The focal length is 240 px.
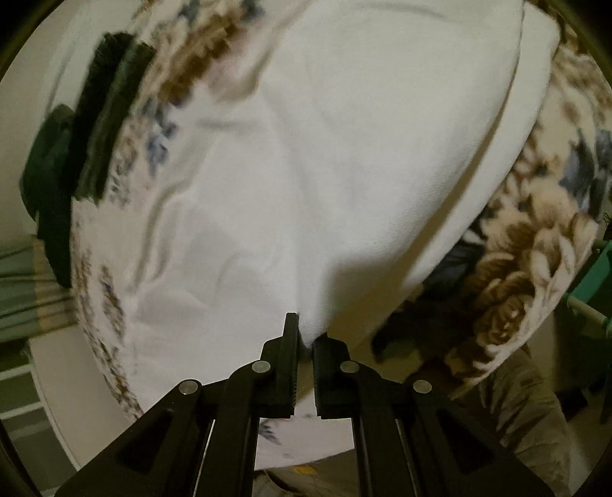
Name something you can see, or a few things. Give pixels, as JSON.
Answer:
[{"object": "pants", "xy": [324, 152]}, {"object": "floral bedspread", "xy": [535, 245]}]

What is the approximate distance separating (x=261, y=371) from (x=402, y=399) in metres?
0.05

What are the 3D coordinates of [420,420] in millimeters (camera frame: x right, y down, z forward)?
(32, 44, 46)

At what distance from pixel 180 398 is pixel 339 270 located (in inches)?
3.53

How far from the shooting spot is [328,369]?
75mm

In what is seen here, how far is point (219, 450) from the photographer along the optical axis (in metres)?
0.04

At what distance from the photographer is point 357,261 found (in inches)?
4.49

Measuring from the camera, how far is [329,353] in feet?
0.28

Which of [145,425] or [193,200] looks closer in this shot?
[145,425]

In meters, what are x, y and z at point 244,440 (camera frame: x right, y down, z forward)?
(-0.014, 0.046, 0.045)

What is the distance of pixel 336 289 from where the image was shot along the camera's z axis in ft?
0.37

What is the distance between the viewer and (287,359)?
7.8 cm

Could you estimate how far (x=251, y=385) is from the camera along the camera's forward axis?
0.06m

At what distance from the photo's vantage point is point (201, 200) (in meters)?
0.18

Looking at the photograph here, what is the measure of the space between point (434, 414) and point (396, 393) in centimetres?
1.5

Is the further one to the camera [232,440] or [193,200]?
[193,200]
